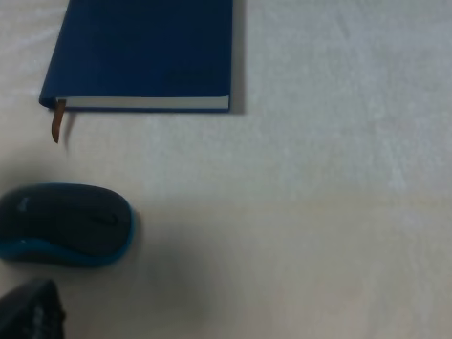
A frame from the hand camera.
Prompt: How far to the left or right of where the gripper is pointing is the mouse? Tell me briefly.
Response: Looks like 12.7 cm to the left.

Prompt: Align with the navy notebook: left or right? Tell me briefly.
Response: Going by the photo, left.

Prompt: How much reach is still needed along the approach axis to get level with the navy notebook? Answer in a sentence.
Response: It's 42.2 cm.

Prompt: What's the z-distance of the mouse from the camera? Tell me briefly.
Response: Approximately 37.6 cm.

